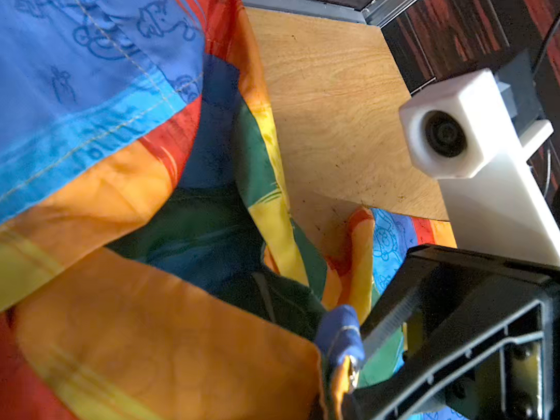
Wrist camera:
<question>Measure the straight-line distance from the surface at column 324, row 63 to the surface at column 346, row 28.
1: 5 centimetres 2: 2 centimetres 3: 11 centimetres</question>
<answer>3</answer>
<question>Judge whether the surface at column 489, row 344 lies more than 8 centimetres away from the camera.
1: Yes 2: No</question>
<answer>1</answer>
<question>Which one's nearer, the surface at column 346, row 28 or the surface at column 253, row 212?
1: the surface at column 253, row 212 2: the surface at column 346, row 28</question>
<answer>1</answer>
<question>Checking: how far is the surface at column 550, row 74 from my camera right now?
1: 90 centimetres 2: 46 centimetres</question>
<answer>2</answer>
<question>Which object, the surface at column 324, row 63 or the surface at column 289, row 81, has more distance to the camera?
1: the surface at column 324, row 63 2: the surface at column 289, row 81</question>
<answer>1</answer>
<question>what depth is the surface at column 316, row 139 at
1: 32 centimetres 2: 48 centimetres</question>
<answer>1</answer>
